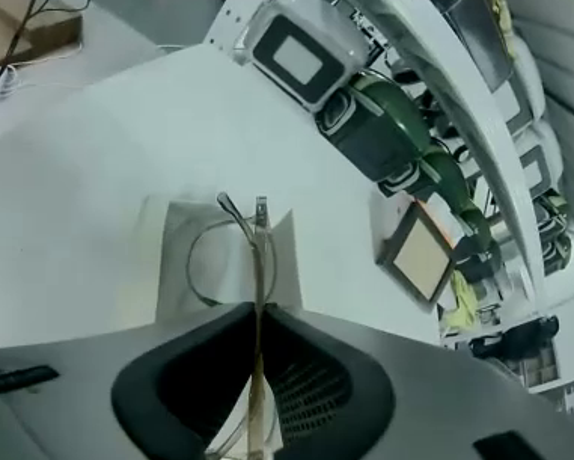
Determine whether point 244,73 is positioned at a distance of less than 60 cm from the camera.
Yes
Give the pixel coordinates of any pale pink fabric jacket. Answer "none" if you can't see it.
none
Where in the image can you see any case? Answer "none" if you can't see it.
282,255
